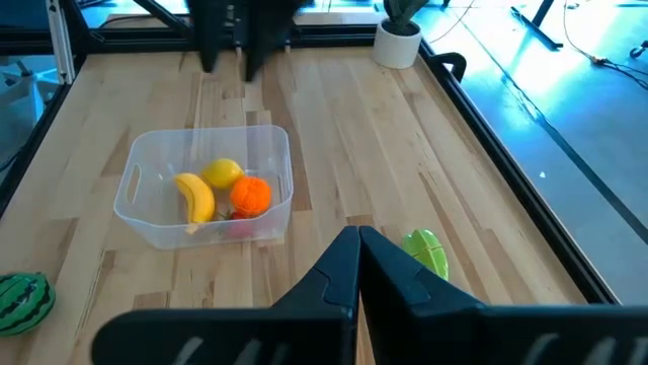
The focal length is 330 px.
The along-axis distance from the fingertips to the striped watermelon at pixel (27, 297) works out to 15.7 cm.
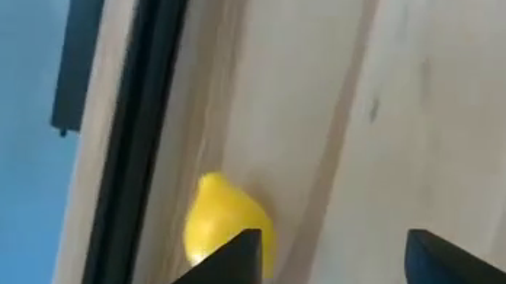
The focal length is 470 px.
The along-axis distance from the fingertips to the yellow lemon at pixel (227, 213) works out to 11.9 cm.
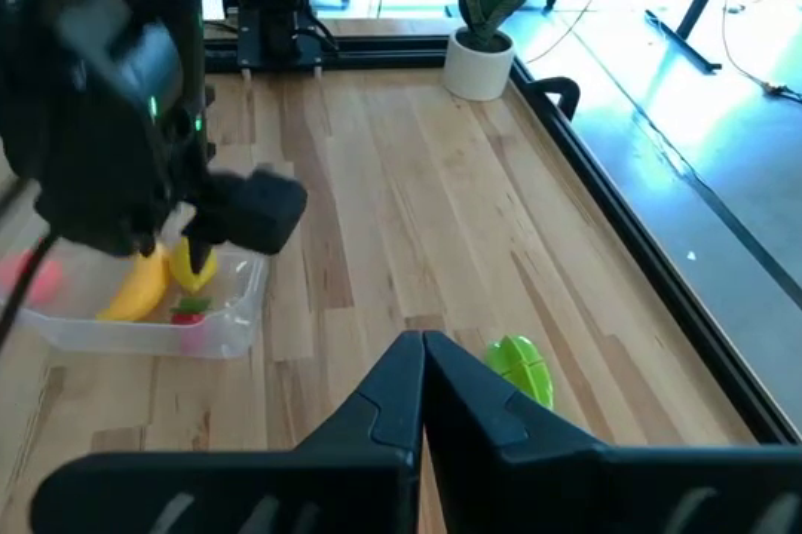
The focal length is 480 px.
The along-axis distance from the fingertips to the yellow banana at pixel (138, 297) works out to 29.5 cm.
